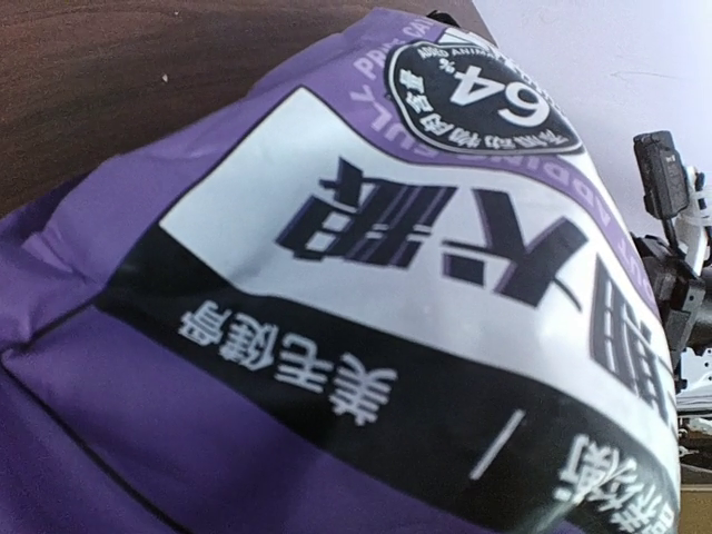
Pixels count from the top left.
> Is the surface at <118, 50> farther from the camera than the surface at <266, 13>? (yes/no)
No
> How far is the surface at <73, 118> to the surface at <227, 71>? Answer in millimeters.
96
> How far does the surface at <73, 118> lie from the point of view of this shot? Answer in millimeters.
133
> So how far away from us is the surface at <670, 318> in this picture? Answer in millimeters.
170
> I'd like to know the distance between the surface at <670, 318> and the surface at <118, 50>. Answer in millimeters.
350
